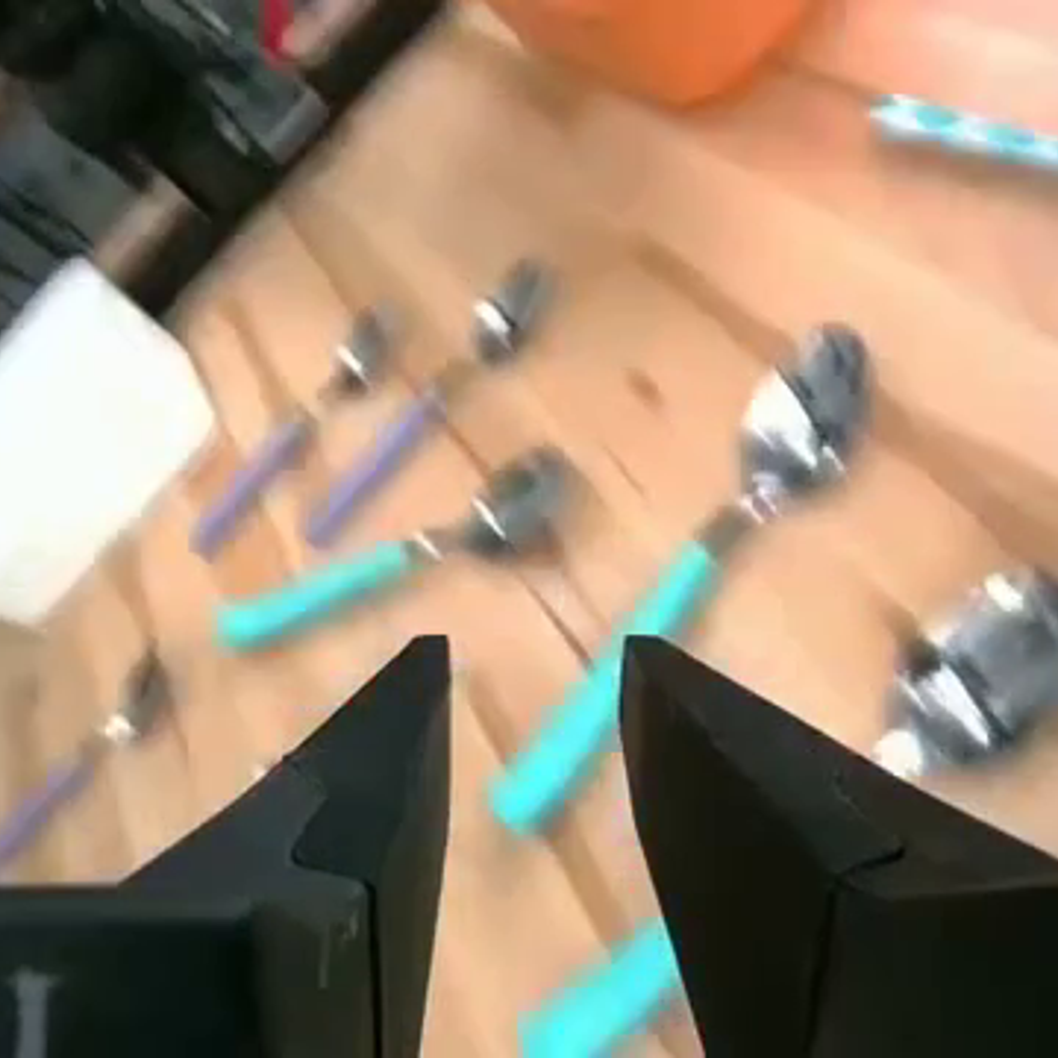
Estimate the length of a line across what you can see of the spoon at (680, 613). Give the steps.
Physical span ≈ 19.1 cm
Opposite edges: (535, 831), (861, 342)
Span in the image = √((861 − 535)² + (831 − 342)²) = 588 px
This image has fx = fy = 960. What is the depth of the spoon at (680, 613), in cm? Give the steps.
Depth = focal length × physical span ÷ span in the image = 960 × 19.1 ÷ 588 = 31.2 cm
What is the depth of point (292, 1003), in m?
0.04
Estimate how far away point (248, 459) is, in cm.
51.8
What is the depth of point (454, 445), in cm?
42.4
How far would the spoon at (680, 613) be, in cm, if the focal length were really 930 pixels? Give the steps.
Depth = focal length × physical span ÷ span in the image = 930 × 19.1 ÷ 588 = 30.2 cm
